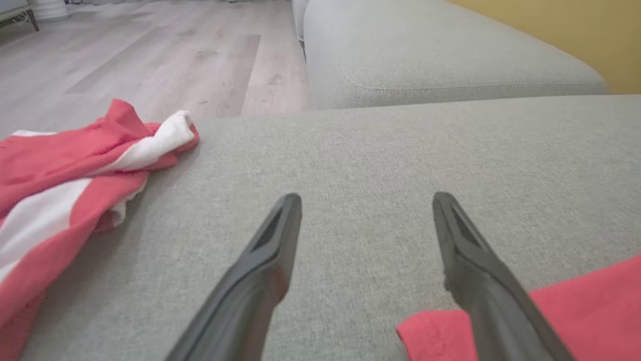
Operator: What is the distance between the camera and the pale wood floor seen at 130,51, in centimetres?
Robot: 192.3 cm.
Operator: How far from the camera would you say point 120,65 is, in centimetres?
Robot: 172.8 cm.
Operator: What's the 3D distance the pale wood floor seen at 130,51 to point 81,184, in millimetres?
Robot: 2042 mm.
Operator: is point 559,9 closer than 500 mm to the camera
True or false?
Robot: False.
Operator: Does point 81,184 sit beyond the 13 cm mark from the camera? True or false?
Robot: True.
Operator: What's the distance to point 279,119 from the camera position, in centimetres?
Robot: 38.3 cm.
